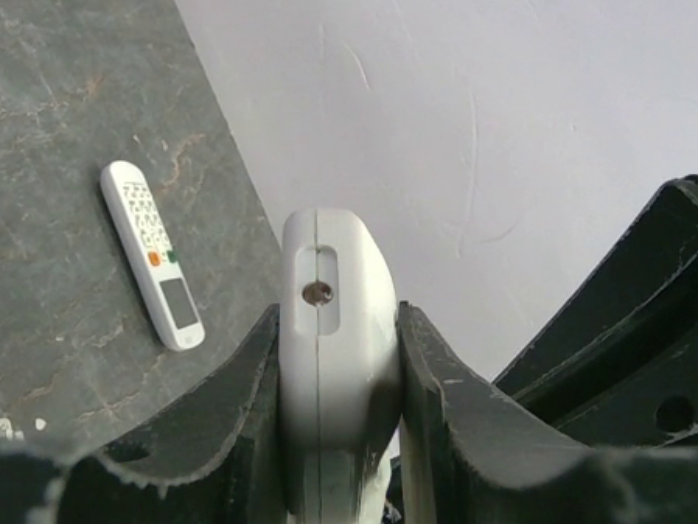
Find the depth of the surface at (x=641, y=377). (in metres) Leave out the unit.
0.169
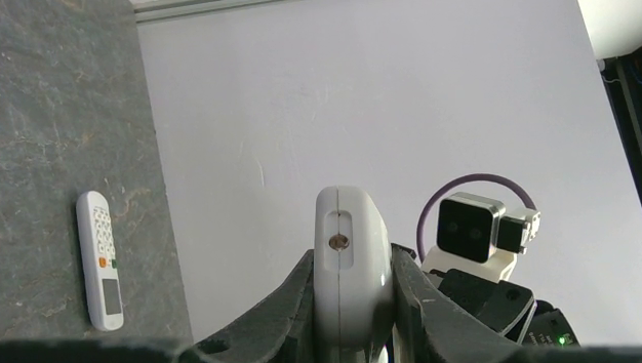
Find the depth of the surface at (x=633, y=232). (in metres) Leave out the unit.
0.853
